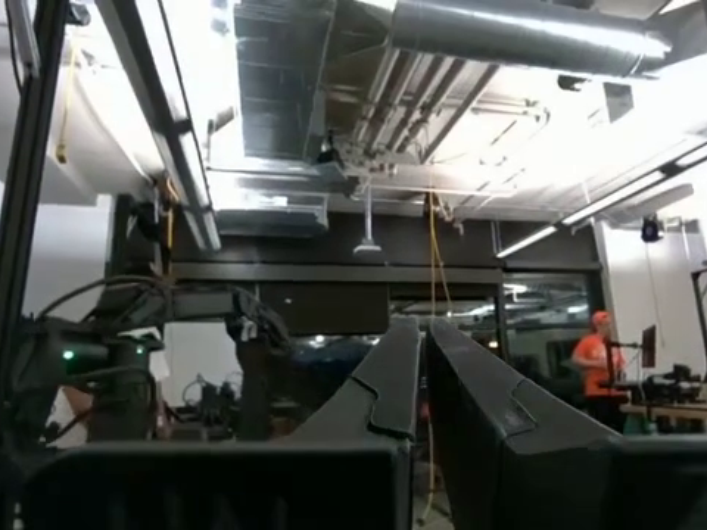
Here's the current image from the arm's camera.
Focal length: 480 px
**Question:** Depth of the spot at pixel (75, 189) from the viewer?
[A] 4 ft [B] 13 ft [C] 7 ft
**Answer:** B

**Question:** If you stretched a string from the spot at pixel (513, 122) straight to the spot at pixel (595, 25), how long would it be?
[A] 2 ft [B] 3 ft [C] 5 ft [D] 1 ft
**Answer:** C

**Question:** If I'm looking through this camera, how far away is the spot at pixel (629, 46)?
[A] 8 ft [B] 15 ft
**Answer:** A

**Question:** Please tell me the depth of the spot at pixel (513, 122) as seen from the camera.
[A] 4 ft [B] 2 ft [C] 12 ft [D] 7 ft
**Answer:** C

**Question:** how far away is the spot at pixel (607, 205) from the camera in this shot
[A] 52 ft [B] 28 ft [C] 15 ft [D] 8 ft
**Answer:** C

